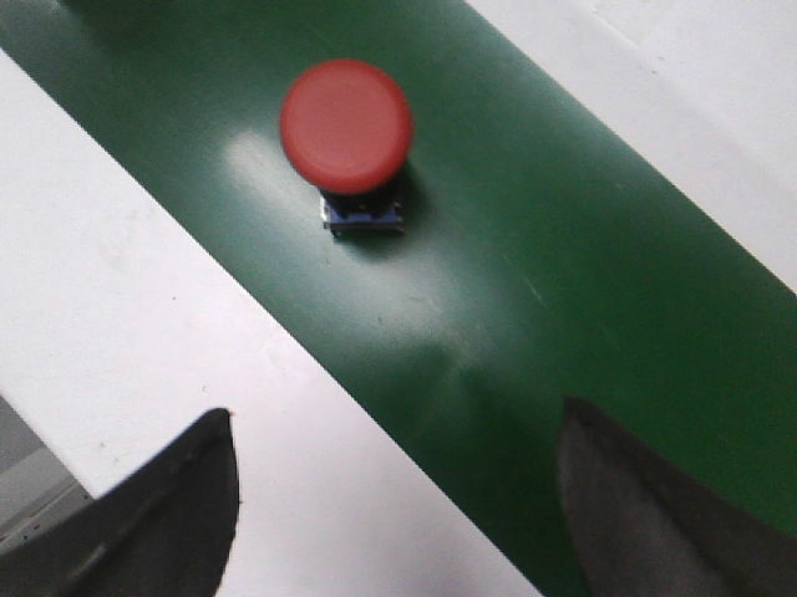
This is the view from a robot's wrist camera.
In the left-right direction, how far is the red button from the fingers? (Unit: centimetres) Round it.
Answer: Left 2 cm
Which direction, up or down in its own view, must the hand go to point right at the red button?
[1] down
[2] up
Answer: 2
how much further does the gripper need to advance to be level with the red button
[1] 14 cm
[2] 8 cm
Answer: 2
